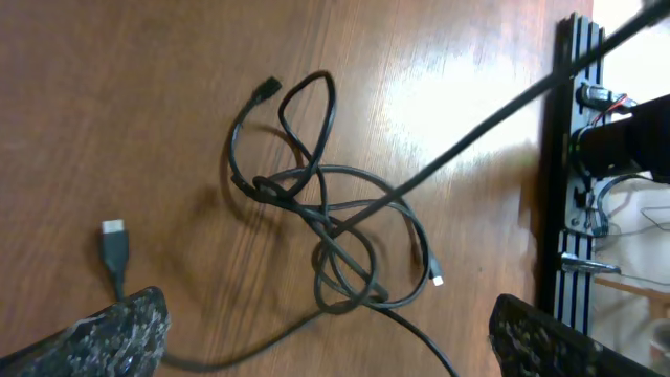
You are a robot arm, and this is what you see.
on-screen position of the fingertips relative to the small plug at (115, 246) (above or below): Below.
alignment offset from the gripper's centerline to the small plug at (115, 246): 17.8 centimetres left / 9.0 centimetres down.
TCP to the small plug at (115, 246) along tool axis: 15.4 centimetres.
